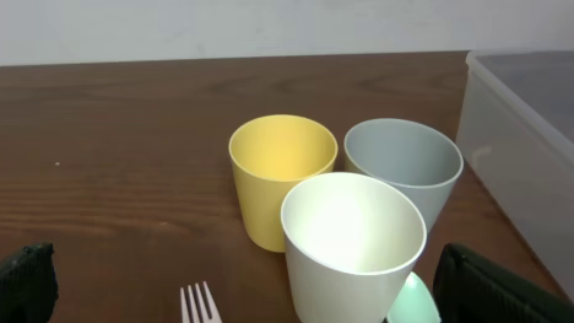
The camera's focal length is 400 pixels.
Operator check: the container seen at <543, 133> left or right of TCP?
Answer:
The container seen at <543, 133>? right.
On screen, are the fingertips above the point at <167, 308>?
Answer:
Yes.
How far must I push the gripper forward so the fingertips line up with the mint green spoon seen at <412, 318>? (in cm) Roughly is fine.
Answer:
Something like 10 cm.
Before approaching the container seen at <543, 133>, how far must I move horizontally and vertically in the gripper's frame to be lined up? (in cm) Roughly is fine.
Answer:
You'd move 20 cm right and 4 cm down.
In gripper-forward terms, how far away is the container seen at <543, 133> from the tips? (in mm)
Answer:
Something like 155 mm.
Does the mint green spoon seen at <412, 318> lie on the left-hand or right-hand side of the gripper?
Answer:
Right!
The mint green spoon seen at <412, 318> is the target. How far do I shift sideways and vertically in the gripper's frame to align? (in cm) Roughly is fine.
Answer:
Go 11 cm right and 14 cm down.
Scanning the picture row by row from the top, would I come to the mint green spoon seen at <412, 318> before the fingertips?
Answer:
No.
